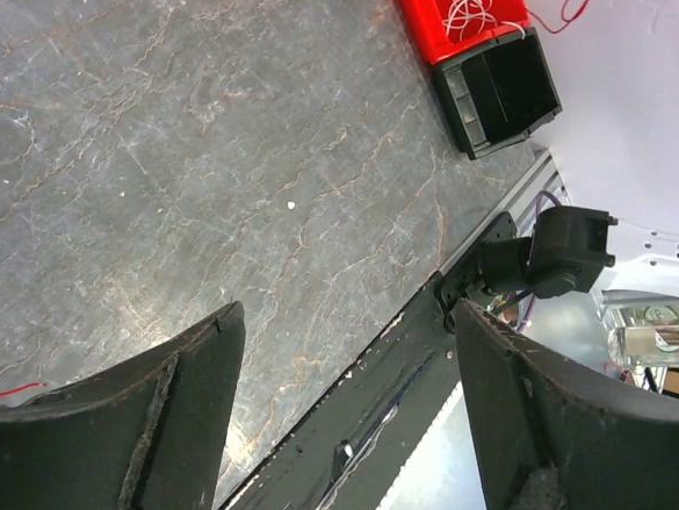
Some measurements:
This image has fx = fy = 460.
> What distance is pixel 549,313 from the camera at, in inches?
25.9 inches
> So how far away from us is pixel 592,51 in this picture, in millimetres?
632 millimetres
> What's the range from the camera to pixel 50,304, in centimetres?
27.5 centimetres
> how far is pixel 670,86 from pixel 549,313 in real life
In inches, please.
13.8 inches
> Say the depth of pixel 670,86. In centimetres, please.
59.5 centimetres
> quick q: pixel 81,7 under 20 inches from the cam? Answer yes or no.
yes
